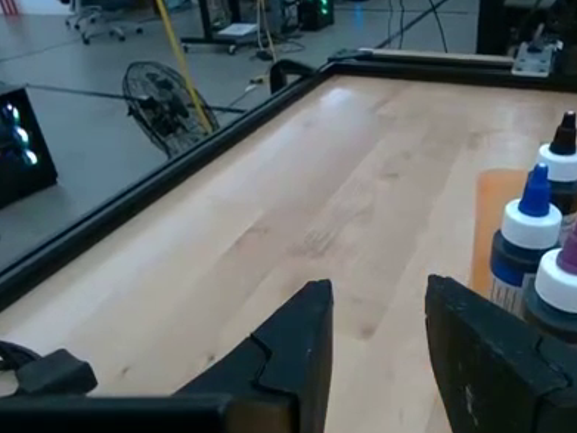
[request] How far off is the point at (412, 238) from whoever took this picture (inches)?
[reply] 15.0
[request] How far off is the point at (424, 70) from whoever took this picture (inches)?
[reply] 28.6
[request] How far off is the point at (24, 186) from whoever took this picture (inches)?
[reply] 93.8
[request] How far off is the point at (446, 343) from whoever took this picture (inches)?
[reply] 3.5
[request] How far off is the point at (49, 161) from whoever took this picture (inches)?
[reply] 97.1
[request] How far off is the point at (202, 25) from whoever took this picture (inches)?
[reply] 183.1
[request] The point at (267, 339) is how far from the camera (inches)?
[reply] 3.0
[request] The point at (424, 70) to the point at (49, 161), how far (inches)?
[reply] 87.7
